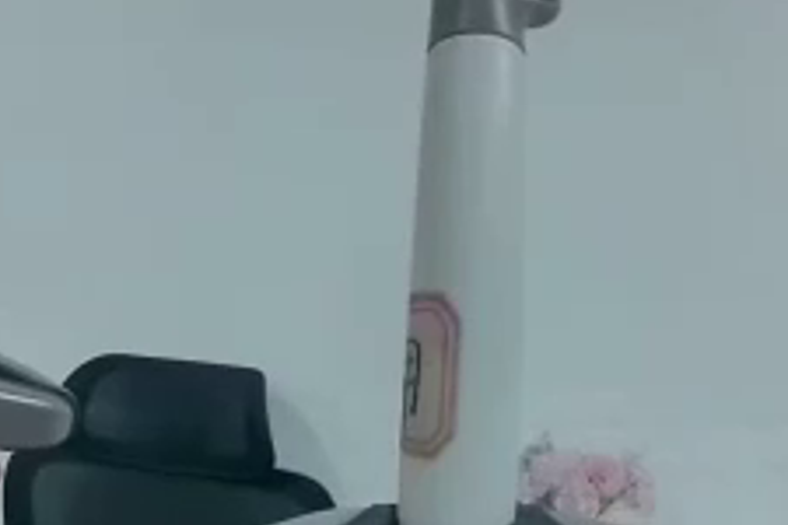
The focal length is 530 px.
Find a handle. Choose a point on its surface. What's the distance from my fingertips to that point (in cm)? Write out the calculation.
Where the fingertips would meet: at (430, 511), depth ≈ 10.7 cm
Handle: at (467, 288), depth ≈ 9.7 cm
Ahead = object depth - fingertip depth = 9.7 - 10.7 = -1.0 cm
Right of the fingertips ≈ 0.8 cm
Down from the fingertips ≈ -4.8 cm
Total distance = √(ahead² + right² + down²) = √((-1.0)² + 0.8² + (-4.8)²) = 5.0 cm
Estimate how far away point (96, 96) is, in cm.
82.5
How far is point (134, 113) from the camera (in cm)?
83.6
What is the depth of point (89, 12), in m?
0.84
